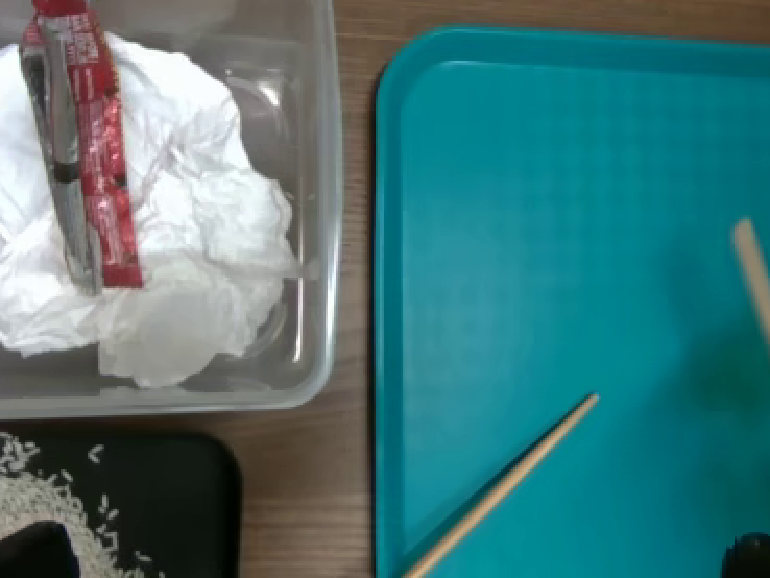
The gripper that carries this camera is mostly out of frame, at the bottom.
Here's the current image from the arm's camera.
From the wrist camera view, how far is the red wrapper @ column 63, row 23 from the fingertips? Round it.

24 centimeters

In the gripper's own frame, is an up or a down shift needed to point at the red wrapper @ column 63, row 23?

up

